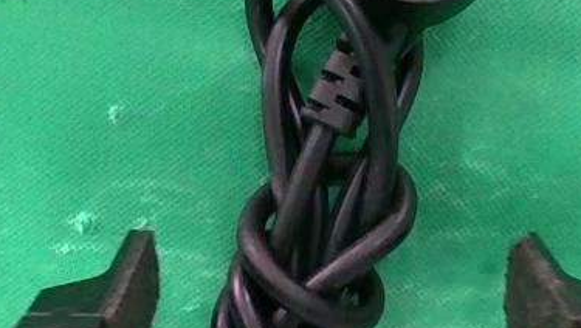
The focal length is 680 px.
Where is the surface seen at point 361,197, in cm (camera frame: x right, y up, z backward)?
(1.5, -0.7, -14.5)

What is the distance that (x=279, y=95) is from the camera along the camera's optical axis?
0.15 metres

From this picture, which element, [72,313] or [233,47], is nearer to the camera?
[72,313]

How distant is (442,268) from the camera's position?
0.18 meters

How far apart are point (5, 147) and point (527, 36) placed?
0.454 ft

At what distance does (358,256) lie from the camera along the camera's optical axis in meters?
0.14

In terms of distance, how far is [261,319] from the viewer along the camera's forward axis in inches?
5.56

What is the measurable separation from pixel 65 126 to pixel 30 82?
0.01 m

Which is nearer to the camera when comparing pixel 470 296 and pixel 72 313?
pixel 72 313

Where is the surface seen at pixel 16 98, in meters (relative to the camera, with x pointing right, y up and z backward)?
(-0.072, 0.017, -0.179)

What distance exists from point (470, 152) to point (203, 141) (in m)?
0.07

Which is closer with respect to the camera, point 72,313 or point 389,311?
point 72,313

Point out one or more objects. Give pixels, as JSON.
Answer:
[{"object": "power cord", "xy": [316, 300]}]

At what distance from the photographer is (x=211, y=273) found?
0.18 meters

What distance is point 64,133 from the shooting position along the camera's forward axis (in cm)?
17.9

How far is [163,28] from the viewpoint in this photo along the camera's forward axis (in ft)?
0.58

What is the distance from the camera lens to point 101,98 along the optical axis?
178mm

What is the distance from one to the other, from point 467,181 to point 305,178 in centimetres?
5.5
